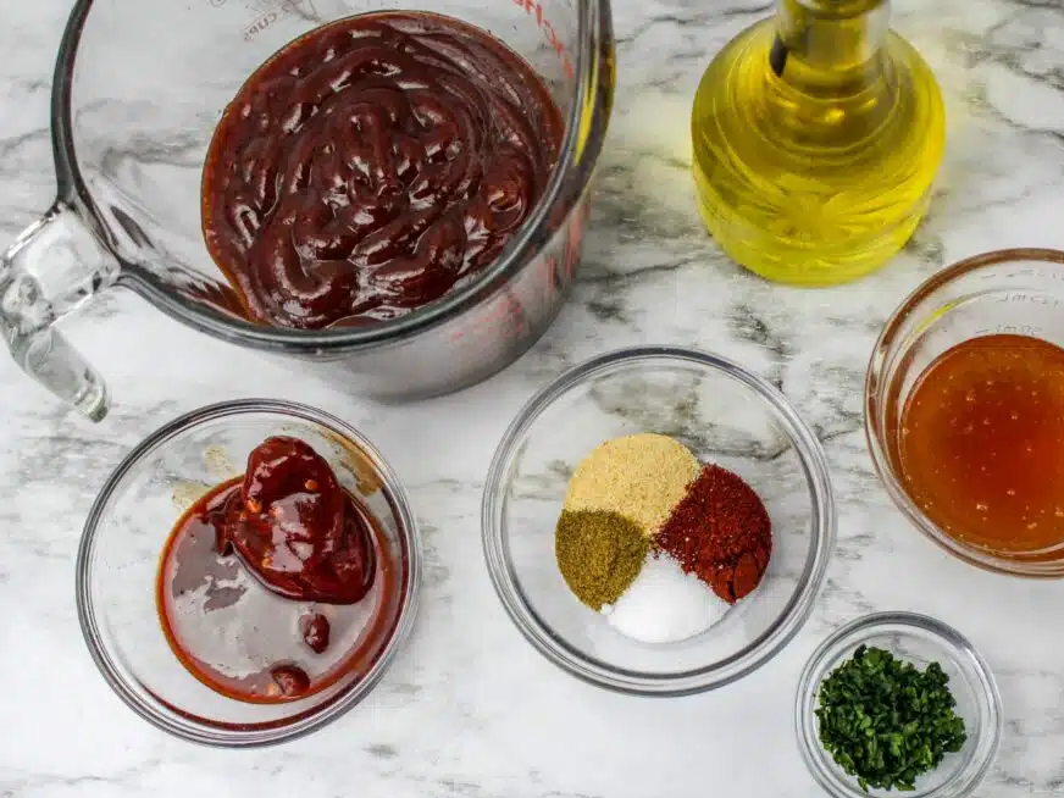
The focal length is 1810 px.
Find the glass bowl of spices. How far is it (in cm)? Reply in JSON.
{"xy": [658, 521], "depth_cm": 52.3}
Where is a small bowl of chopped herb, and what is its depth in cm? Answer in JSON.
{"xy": [897, 718], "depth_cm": 51.5}
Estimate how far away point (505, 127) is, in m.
0.491
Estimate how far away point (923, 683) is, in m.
0.519
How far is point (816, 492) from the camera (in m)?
0.526
